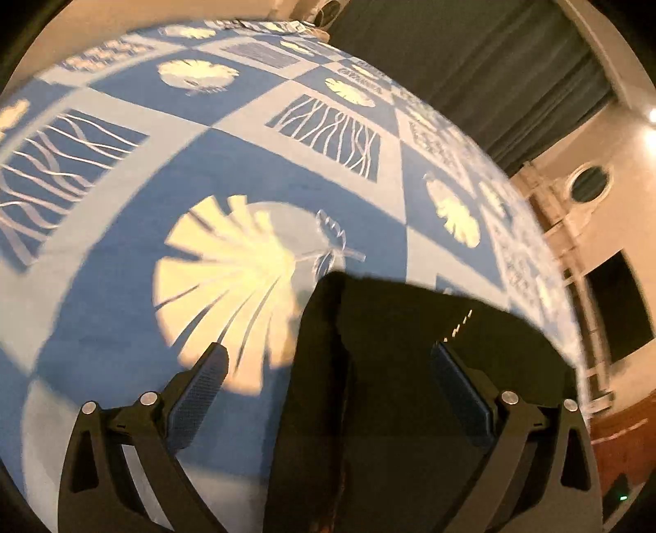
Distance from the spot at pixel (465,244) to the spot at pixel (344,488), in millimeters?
Just about 342 millimeters.
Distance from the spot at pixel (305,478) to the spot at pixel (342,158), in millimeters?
Just about 303 millimeters.
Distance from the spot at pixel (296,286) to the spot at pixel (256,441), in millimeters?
Just about 100 millimeters.
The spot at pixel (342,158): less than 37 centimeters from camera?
Yes.
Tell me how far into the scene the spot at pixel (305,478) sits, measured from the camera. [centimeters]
Approximately 9.9 centimeters.
